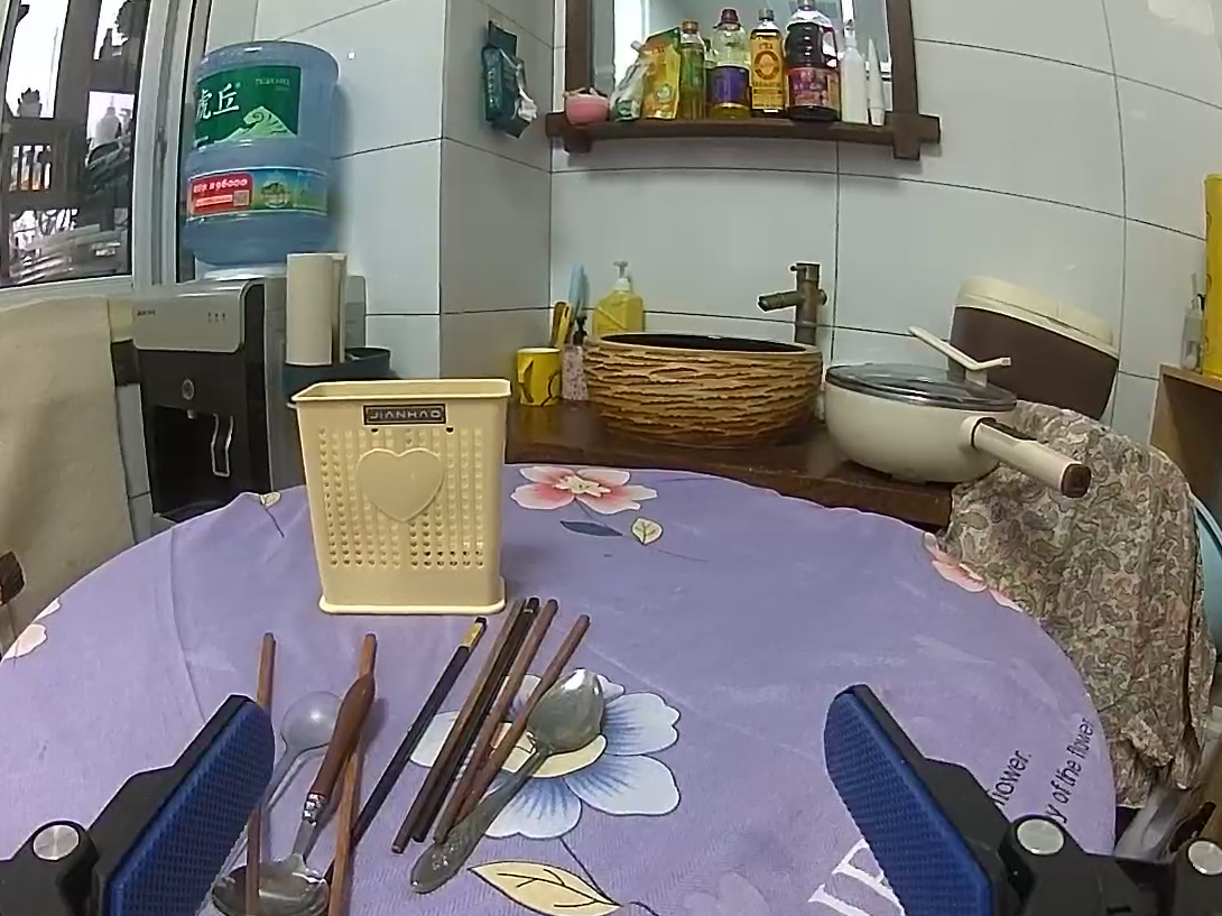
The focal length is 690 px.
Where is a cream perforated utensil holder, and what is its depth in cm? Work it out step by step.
Position in the image: (398, 460)
Edge pixels: (308, 496), (500, 496)
Size in the image = 500 - 308 = 192 px
Actual size ~ 13.0 cm
Distance = focal length * actual size / size in the image = 690 * 13.0 / 192 = 46.7 cm
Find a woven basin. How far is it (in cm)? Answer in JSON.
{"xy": [654, 385], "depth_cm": 94.1}
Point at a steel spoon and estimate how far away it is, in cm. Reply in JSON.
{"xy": [566, 718], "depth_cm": 33.9}
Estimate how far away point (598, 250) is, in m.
1.357
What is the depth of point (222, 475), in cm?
105.2
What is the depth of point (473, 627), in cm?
44.3
